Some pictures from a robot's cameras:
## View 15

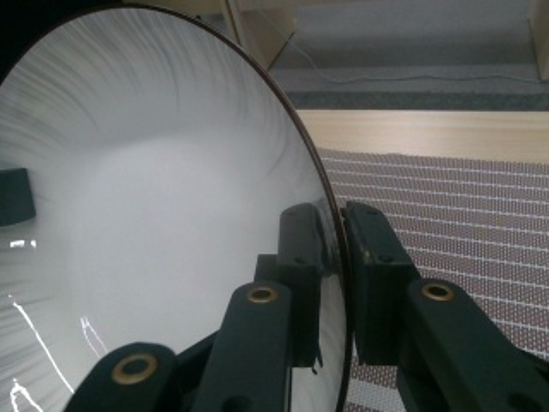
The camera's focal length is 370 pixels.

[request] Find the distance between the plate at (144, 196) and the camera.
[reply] 6.9 inches
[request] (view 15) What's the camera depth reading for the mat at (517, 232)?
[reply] 8.8 inches
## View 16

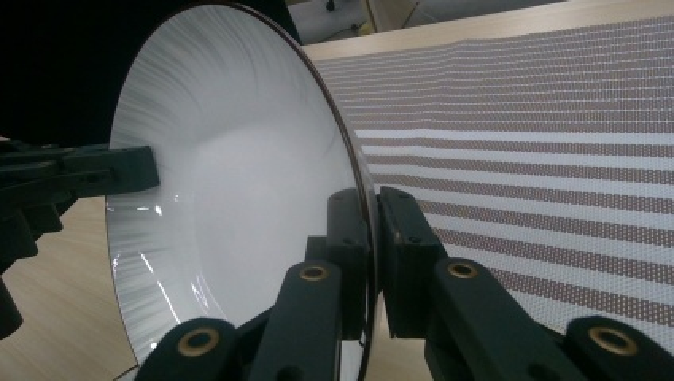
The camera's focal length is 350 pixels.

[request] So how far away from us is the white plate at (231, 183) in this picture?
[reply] 7.1 inches
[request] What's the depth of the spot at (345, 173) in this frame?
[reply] 4.6 inches
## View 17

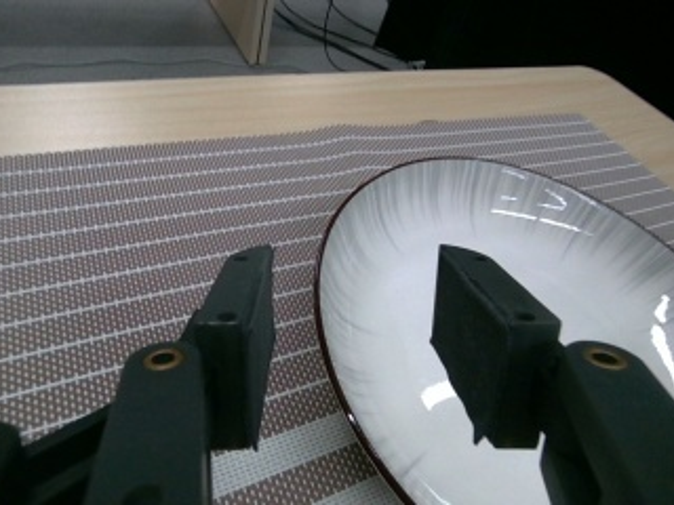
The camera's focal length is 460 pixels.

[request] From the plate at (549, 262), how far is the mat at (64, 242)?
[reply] 8.5 inches
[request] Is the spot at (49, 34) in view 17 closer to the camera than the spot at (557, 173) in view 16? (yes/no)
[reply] no
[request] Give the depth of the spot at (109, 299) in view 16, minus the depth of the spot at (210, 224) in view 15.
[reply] 6.5 inches
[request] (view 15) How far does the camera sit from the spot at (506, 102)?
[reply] 51.1 inches
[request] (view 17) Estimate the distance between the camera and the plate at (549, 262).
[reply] 8.8 inches
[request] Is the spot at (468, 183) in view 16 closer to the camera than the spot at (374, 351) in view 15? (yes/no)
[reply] no
